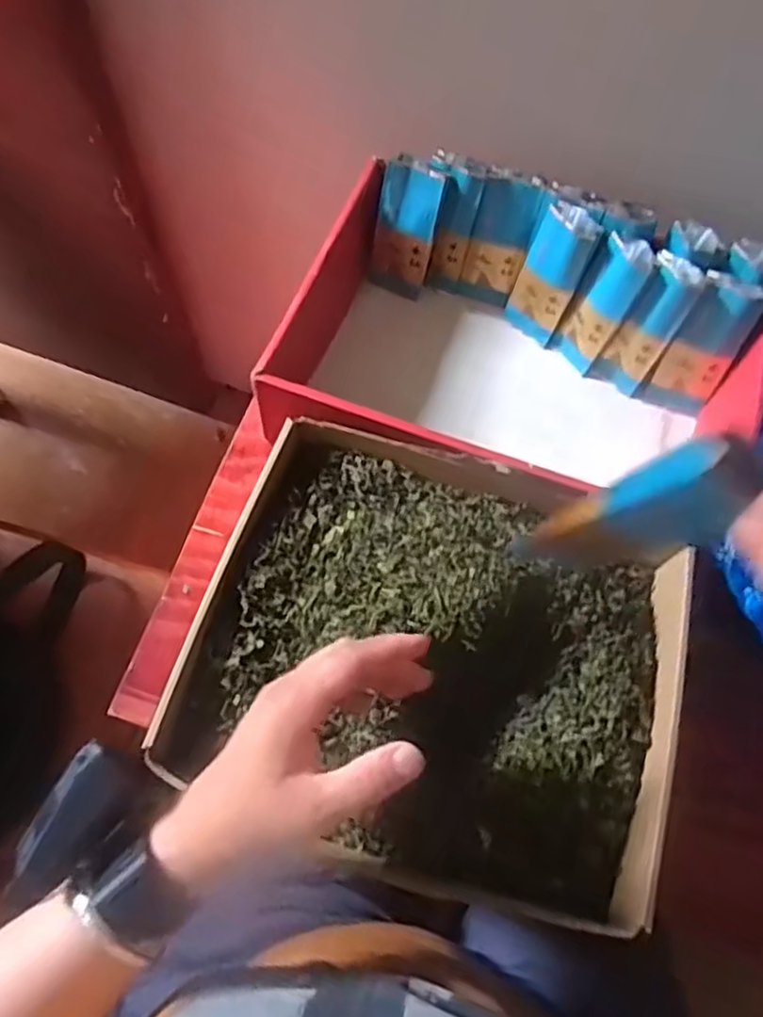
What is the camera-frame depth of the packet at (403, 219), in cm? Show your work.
Edge pixels: (419, 160), (390, 290)
Actual span across the view ≈ 12.9 cm
Span in the image = √((419 − 390)² + (290 − 160)²) = 133 px
Focal length ≈ 690 px
Depth = focal length × actual span / span in the image = 690 × 12.9 / 133 = 66.9 cm
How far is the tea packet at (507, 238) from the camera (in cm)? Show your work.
Edge pixels: (519, 175), (483, 302)
Actual span across the view ≈ 12.8 cm
Span in the image = √((519 − 483)² + (302 − 175)²) = 132 px
Depth = focal length × actual span / span in the image = 690 × 12.8 / 132 = 66.9 cm
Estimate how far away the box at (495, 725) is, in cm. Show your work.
Edge pixels: (180, 646), (675, 767)
Actual span across the view ≈ 36.3 cm
Span in the image = √((675 − 180)² + (767 − 646)²) = 510 px
Depth = focal length × actual span / span in the image = 690 × 36.3 / 510 = 49.1 cm
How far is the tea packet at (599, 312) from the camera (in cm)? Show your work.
Edge pixels: (643, 240), (576, 370)
Actual span across the view ≈ 13.7 cm
Span in the image = √((643 − 576)² + (370 − 240)²) = 146 px
Depth = focal length × actual span / span in the image = 690 × 13.7 / 146 = 64.7 cm
